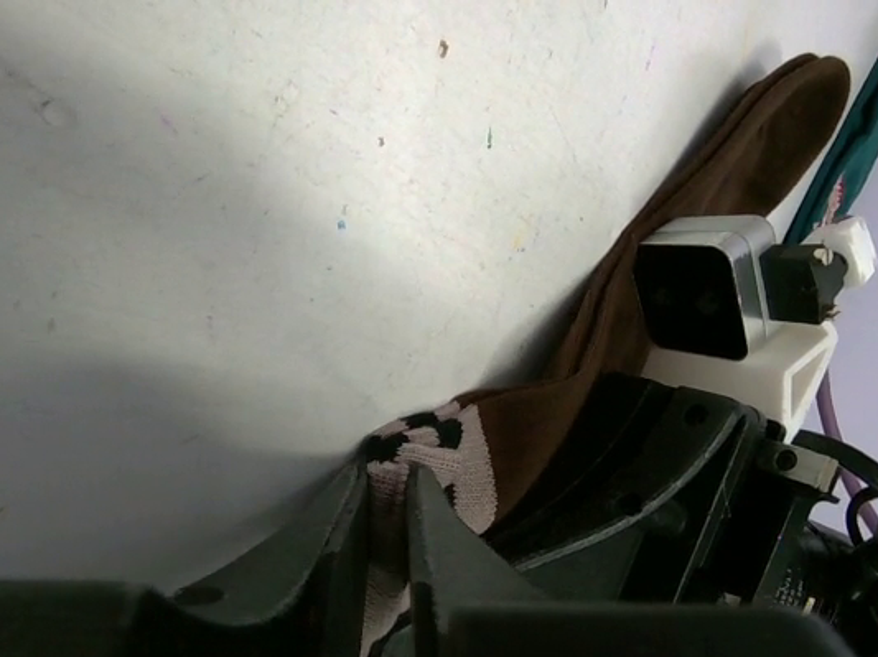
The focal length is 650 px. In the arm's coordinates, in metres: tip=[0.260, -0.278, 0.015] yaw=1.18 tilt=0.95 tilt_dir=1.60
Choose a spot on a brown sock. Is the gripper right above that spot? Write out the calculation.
Brown sock: pixel (490, 443)
Spot straight below the gripper: (387, 475)
Gap right in the picture ≈ 0.039 m
Gap up in the picture ≈ -0.011 m, after correcting for the viewing angle (in raw pixels, the point is above the landing spot)
Picture right, in the arm's axes = (cos(yaw), sin(yaw)) = (cos(1.18), sin(1.18)) = (0.381, 0.925)
Picture up, in the arm's axes = (-sin(yaw), cos(yaw)) = (-0.925, 0.381)
Move = gap right * picture right + gap up * picture up = 0.039 * (0.381, 0.925) + (-0.011) * (-0.925, 0.381) = (0.025, 0.032) m
Goal = tip + move = (0.260, -0.278) + (0.025, 0.032) = (0.285, -0.246) m
Length of the move = sqrt(0.025^2 + 0.032^2) = 0.041 m
Lined up (within 0.02 m)? 0.041 >= 0.02, so no
